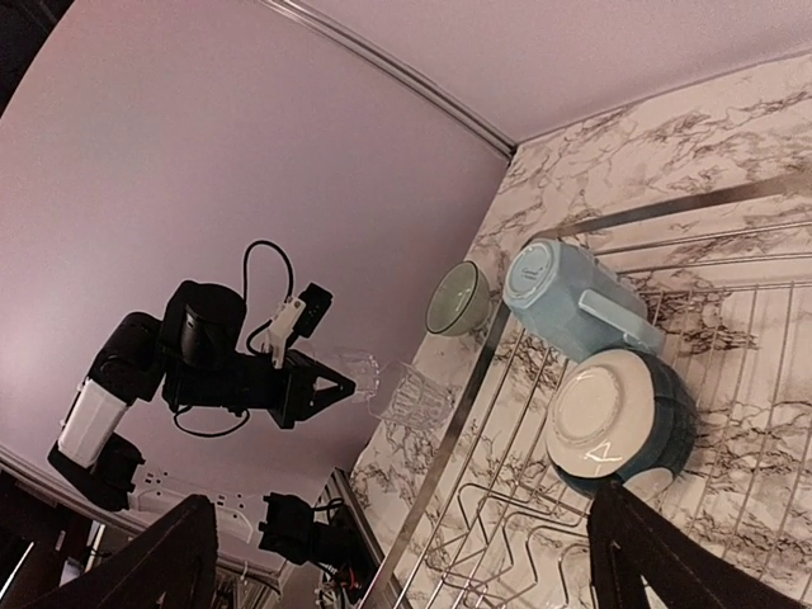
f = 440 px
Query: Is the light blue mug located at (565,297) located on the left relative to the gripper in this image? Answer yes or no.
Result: no
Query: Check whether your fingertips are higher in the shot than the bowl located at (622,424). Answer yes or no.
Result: no
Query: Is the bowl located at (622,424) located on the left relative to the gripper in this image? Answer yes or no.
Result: no
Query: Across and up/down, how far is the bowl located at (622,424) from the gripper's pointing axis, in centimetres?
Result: right 13.7, then down 8.2
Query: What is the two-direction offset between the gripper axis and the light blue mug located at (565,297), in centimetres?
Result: right 11.8, then down 3.7
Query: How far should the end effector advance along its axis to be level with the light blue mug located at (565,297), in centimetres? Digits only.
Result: 20.1
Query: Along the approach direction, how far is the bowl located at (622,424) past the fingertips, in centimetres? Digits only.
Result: 11.6
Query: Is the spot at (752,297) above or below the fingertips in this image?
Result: above
